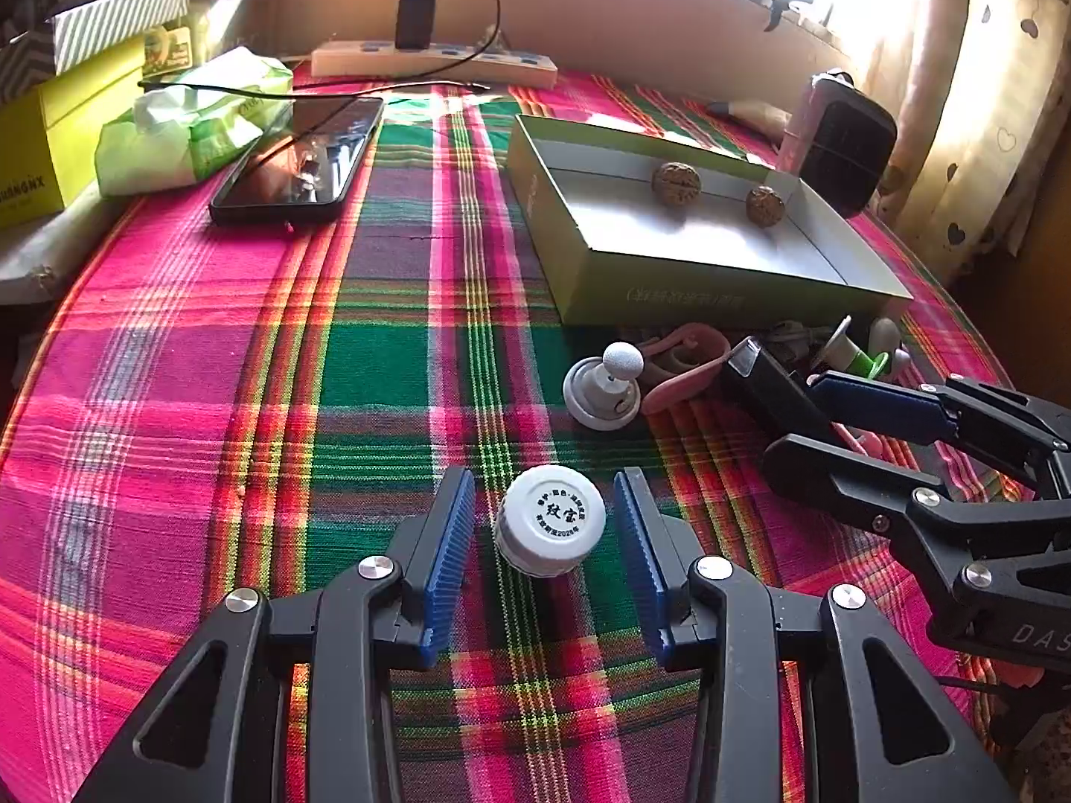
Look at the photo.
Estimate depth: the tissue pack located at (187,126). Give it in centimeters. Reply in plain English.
The tissue pack located at (187,126) is at a depth of 16.7 cm.

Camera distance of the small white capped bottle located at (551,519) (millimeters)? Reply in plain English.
The depth of the small white capped bottle located at (551,519) is 109 mm.

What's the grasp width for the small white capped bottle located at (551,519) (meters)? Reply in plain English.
For the small white capped bottle located at (551,519), the width is 0.026 m.

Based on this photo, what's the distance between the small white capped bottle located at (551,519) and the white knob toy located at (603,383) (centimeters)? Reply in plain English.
The white knob toy located at (603,383) lies at a distance from the small white capped bottle located at (551,519) of about 5.0 cm.

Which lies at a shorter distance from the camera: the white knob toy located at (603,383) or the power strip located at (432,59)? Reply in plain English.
Comparing the white knob toy located at (603,383) with the power strip located at (432,59), the nearer to the camera is the white knob toy.

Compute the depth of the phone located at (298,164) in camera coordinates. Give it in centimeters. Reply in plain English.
The phone located at (298,164) lies at roughly 21.1 cm from the camera.

